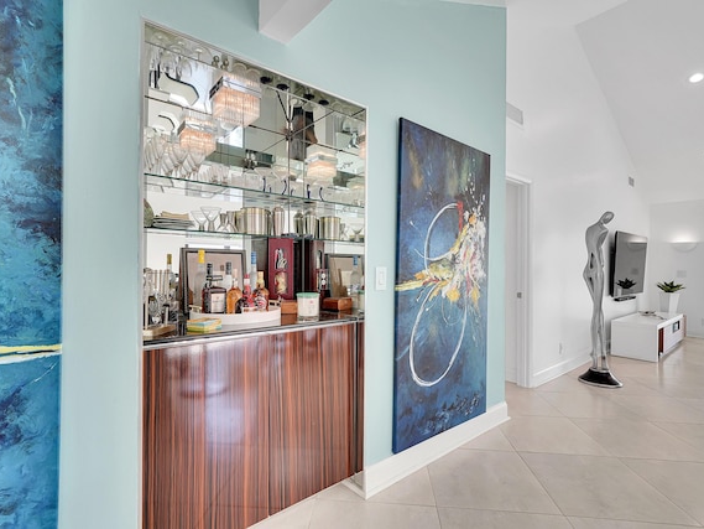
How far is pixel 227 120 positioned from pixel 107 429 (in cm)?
139

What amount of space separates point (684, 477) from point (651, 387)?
206 centimetres

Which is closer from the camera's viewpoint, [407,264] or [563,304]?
[407,264]

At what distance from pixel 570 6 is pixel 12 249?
4603 millimetres

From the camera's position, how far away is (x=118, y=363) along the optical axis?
120 centimetres

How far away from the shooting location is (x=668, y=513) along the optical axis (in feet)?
5.92

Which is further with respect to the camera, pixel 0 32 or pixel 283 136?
pixel 283 136

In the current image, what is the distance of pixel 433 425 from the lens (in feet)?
7.56

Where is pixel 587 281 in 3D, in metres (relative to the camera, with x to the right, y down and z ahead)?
(2.70, 0.20, 4.01)

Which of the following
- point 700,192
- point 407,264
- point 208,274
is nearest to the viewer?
point 208,274

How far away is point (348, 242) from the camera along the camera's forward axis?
6.65 feet

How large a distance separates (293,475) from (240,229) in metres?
1.24

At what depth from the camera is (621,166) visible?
5.82 metres

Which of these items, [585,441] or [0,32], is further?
[585,441]

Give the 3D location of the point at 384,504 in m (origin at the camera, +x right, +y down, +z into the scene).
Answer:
(0.17, 1.29, 1.87)

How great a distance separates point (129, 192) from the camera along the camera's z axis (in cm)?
122

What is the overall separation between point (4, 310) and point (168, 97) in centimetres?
99

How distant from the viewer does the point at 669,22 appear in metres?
4.03

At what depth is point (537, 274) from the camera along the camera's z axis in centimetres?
380

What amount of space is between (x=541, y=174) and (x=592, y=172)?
5.45 ft

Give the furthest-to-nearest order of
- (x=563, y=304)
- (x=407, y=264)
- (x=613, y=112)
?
(x=613, y=112), (x=563, y=304), (x=407, y=264)

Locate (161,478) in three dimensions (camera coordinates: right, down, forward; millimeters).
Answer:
(-721, 810, 1308)

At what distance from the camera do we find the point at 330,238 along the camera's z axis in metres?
2.06
